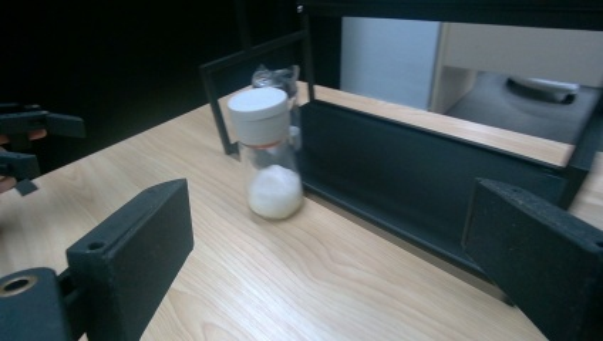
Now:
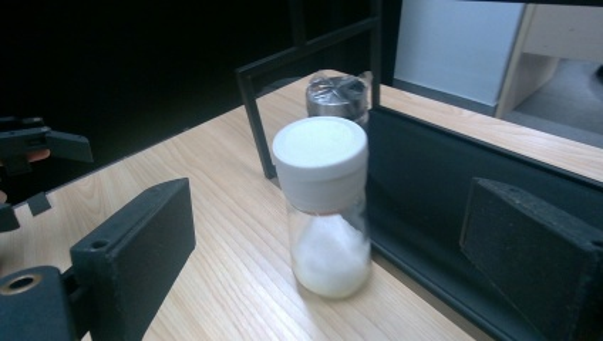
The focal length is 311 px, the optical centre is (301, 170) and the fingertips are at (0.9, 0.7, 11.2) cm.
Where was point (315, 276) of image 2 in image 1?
[262, 202]
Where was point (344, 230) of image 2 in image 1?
[283, 173]
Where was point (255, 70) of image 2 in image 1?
[214, 66]
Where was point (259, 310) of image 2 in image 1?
[224, 233]
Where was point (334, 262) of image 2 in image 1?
[276, 192]
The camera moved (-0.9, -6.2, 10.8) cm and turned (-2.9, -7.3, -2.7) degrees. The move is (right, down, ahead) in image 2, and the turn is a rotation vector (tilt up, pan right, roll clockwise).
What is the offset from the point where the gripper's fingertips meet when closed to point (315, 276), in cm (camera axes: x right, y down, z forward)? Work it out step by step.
Match in image 1: (262, 202)
Lens distortion: small
Corrected for the turn = (262, 202) rotated by (2.9, 7.3, 2.7) degrees = (301, 185)
Disparity in y = 185 - 276 = -91 px
Pixels from centre = 185 - 170 = 15 px
Depth = (focal length × move down - pixels from centre × move ahead) / disparity = (311 × (-6.2) - 15 × 10.8) / (-91) = (-1928.2 - 162) / (-91) = -2090.2 / (-91) = 23.0 cm
Right of the camera = (x - centre x) × depth / focal length = (315 - 301) × 23.0 / 311 = 1.0 cm
Down from the camera = (y - centre y) × depth / focal length = (276 - 170) × 23.0 / 311 = 7.8 cm
From the fingertips = (right, down, depth) - fingertips = (1.0, 7.8, 23.0) - (0.9, 0.7, 11.2) = (0.1, 7.1, 11.8) cm
Between the fingers? no
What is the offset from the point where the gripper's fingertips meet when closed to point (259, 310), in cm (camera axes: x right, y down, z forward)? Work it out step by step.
Match in image 1: (224, 233)
Lens distortion: small
Corrected for the turn = (224, 233) rotated by (2.9, 7.3, 2.7) degrees = (263, 213)
Disparity in y = 213 - 310 = -97 px
Pixels from centre = 213 - 170 = 43 px
Depth = (focal length × move down - pixels from centre × move ahead) / disparity = (311 × (-6.2) - 43 × 10.8) / (-97) = (-1928.2 - 464.4) / (-97) = -2392.6 / (-97) = 24.7 cm
Right of the camera = (x - centre x) × depth / focal length = (259 - 301) × 24.7 / 311 = -3.3 cm
Down from the camera = (y - centre y) × depth / focal length = (310 - 170) × 24.7 / 311 = 11.1 cm
From the fingertips = (right, down, depth) - fingertips = (-3.3, 11.1, 24.7) - (0.9, 0.7, 11.2) = (-4.2, 10.4, 13.5) cm
Between the fingers? no
